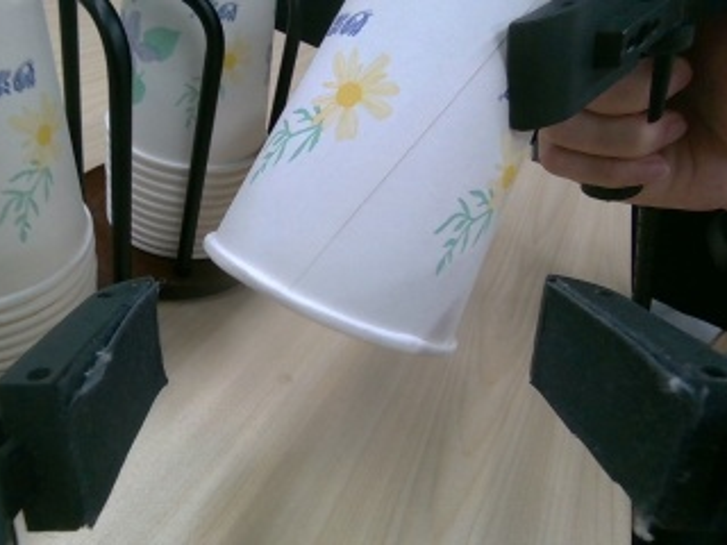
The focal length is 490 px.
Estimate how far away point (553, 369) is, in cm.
8.9
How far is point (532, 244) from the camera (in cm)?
35.5
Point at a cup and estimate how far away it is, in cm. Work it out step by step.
Location: (355, 232)
Edge pixels: (285, 112), (506, 190)
Size in pixels = √((506 - 285)² + (190 - 112)²) = 234 px
True size ≈ 5.2 cm
Distance = focal length × true size / size in pixels = 490 × 5.2 / 234 = 10.9 cm
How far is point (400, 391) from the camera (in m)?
0.225
